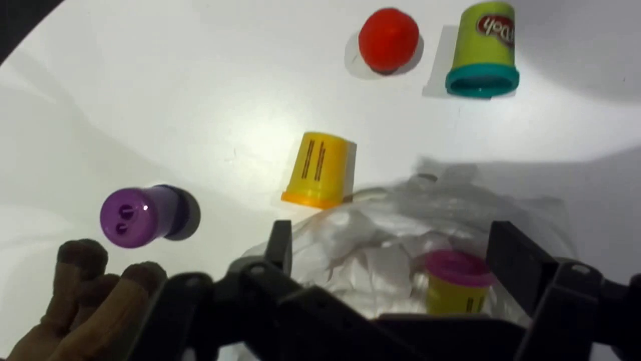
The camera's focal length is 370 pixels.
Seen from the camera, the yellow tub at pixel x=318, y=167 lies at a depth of 27 cm.
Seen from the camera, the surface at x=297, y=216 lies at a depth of 32 cm.
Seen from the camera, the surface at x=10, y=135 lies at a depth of 34 cm.
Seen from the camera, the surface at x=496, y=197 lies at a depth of 23 cm.
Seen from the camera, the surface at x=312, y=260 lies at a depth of 26 cm.
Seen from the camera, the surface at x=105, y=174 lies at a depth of 34 cm.
